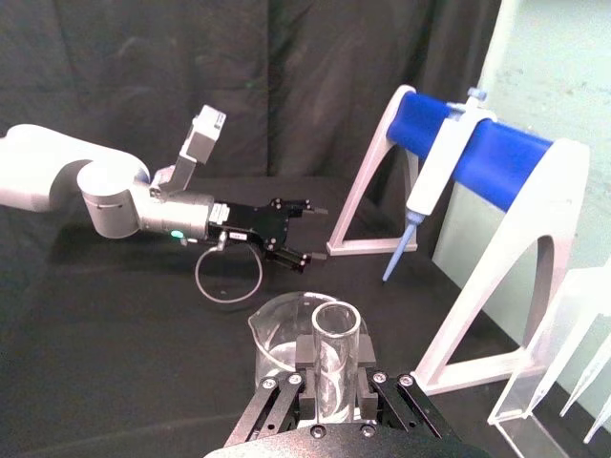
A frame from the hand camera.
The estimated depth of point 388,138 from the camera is 22 inches.
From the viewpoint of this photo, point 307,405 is 5 inches away.
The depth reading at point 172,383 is 15 inches.
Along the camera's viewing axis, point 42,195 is 17 inches out.
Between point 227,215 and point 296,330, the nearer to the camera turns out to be point 296,330.
